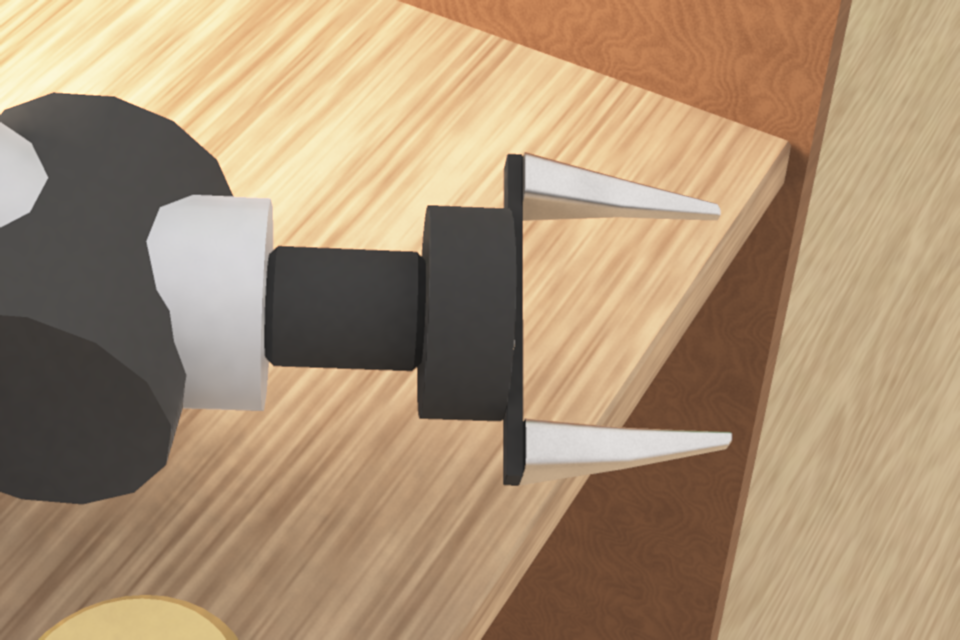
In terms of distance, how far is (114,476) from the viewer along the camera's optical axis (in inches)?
22.46

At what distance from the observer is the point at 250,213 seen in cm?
57.0

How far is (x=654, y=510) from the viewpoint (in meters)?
1.082

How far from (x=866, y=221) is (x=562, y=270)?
1.057m

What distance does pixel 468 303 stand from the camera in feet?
1.835

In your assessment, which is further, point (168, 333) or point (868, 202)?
point (868, 202)

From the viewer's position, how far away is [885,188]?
1.781 metres

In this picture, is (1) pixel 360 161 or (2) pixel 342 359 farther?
(1) pixel 360 161

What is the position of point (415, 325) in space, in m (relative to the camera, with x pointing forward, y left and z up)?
(0.575, 0.022, -0.002)

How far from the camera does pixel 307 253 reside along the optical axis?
58.3 cm

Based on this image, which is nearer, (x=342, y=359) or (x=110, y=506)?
(x=342, y=359)

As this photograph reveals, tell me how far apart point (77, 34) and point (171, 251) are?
1.181ft

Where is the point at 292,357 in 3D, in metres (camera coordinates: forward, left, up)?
(0.581, 0.066, -0.013)

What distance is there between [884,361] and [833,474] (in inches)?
6.09

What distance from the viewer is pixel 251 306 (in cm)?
55.4

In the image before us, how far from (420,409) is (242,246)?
0.086m

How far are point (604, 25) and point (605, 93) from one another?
1.36 inches

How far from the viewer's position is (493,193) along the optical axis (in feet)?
2.603

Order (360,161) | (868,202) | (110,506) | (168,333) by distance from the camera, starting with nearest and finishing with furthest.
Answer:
(168,333) < (110,506) < (360,161) < (868,202)

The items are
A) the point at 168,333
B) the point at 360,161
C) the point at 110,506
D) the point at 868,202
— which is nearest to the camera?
the point at 168,333

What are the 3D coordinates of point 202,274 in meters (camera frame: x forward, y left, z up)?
(0.554, 0.093, 0.015)

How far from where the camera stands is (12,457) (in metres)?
0.569

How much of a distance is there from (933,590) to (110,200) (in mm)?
1054
